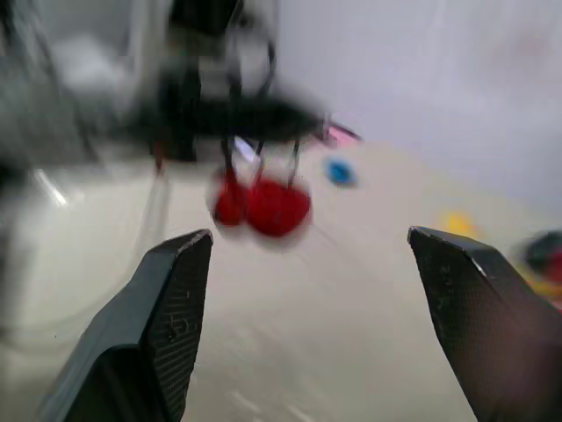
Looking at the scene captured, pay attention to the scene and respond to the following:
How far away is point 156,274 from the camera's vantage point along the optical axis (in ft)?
0.23

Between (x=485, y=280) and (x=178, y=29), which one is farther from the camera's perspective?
(x=178, y=29)

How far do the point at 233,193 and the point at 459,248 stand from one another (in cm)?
11.6

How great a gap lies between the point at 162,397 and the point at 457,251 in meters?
0.07

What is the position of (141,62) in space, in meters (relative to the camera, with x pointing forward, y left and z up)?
(0.173, 0.071, 0.075)

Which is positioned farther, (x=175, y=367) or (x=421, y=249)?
(x=421, y=249)

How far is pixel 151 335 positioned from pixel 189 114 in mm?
127

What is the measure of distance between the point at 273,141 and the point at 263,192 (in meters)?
0.03

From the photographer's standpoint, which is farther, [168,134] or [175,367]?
[168,134]

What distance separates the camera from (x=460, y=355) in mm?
75

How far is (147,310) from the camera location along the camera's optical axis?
6.2cm

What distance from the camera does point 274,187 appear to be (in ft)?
0.58

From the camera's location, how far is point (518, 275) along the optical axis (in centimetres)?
6.6

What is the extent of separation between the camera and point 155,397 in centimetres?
6.2

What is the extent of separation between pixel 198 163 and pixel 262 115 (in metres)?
0.05

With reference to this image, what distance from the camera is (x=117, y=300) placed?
6.4cm

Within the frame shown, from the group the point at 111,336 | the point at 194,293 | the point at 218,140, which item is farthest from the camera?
the point at 218,140

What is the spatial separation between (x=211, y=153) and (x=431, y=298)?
0.12 m

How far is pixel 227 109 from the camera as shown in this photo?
15.4 centimetres

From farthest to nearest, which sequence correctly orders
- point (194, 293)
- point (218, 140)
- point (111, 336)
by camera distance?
point (218, 140), point (194, 293), point (111, 336)

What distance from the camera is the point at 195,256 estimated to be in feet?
0.28

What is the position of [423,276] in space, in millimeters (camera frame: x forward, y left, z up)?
(94, -38, -18)

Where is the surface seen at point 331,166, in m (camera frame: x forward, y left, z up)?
(0.663, -0.093, 0.086)
